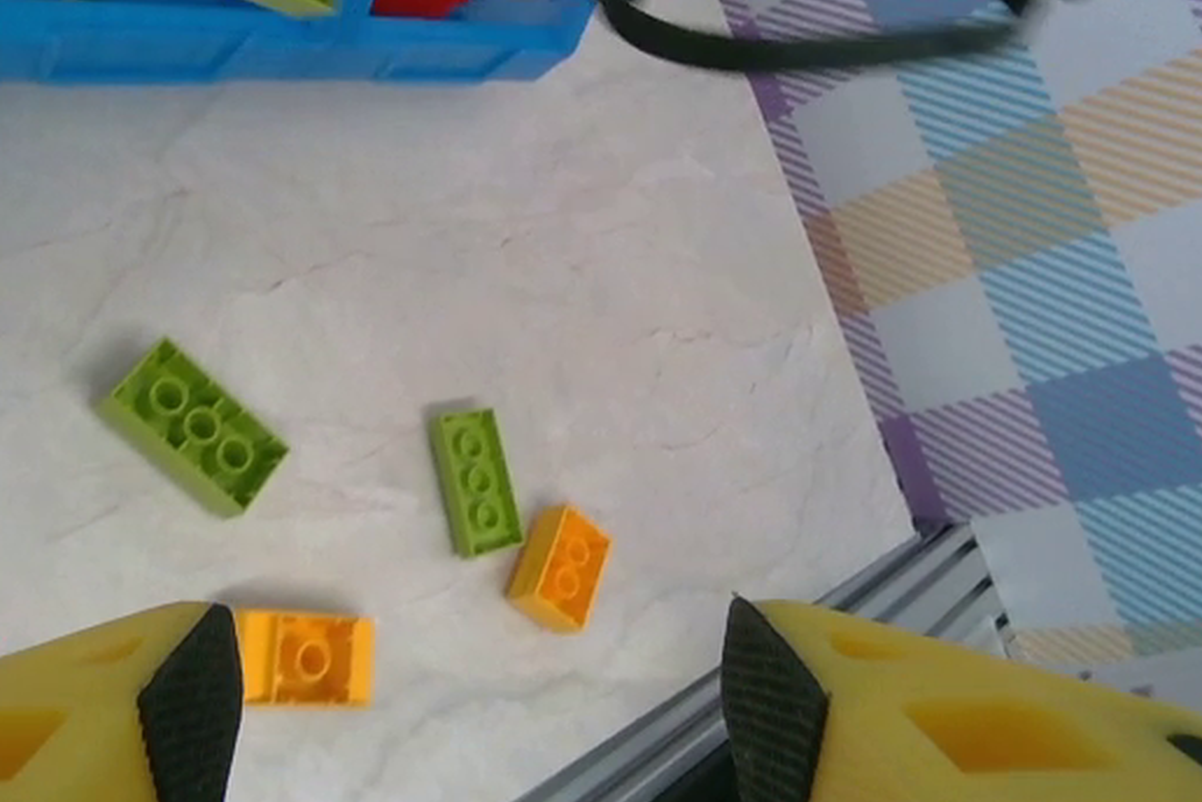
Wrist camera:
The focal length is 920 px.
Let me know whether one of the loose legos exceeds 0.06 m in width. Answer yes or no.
No.
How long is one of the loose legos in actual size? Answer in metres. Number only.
0.064
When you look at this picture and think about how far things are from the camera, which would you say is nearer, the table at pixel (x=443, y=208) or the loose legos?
loose legos
